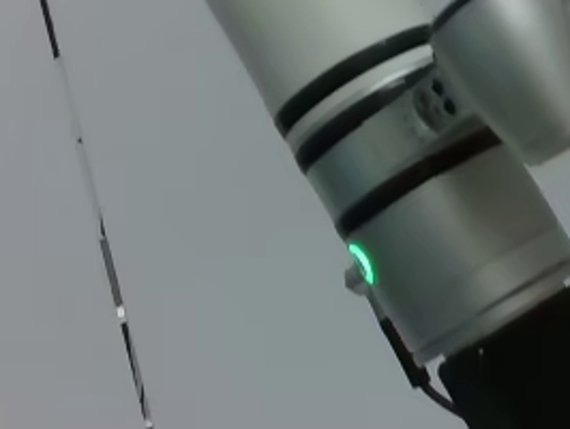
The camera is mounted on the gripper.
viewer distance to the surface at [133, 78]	835 millimetres
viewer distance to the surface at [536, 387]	369 millimetres
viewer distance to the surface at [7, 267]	820 millimetres
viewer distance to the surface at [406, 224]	380 millimetres
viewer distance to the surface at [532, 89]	322 millimetres
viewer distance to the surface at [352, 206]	390 millimetres
